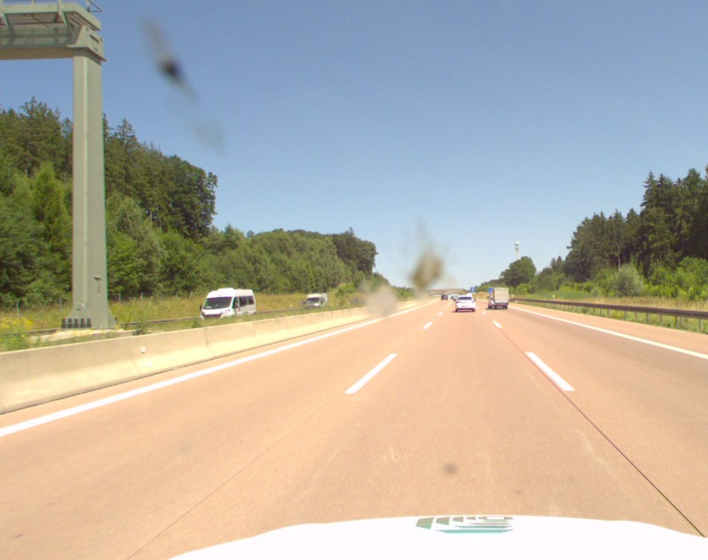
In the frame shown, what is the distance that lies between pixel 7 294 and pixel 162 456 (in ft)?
167

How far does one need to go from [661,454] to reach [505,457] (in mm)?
1424

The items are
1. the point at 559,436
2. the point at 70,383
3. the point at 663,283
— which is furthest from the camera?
the point at 663,283

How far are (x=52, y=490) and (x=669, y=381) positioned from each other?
28.2 feet

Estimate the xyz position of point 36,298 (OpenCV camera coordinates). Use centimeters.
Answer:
(-2445, 153, 5280)

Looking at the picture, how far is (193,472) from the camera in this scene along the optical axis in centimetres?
551

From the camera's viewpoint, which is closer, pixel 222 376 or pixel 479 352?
pixel 222 376

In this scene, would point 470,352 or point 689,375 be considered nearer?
point 689,375

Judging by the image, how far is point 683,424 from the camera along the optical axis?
6.13m

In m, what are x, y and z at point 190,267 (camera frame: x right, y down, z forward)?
(-19.68, -1.55, 80.89)

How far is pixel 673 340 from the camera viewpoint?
16.5 metres

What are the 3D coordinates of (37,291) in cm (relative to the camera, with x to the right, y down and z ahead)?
(-2494, 100, 5406)

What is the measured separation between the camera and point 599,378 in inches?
387

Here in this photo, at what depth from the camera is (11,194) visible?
6028 cm

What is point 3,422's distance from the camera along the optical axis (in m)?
8.52

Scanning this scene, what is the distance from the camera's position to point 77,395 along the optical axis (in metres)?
10.7

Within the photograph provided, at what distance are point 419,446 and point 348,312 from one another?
28.9 m

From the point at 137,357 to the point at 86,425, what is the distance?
5087 millimetres

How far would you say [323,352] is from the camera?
16.6 m

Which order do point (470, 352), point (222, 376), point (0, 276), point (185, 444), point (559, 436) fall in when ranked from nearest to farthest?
point (559, 436)
point (185, 444)
point (222, 376)
point (470, 352)
point (0, 276)

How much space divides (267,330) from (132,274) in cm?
5145

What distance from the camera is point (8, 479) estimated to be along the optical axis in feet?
18.8

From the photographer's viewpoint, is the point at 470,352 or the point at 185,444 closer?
the point at 185,444
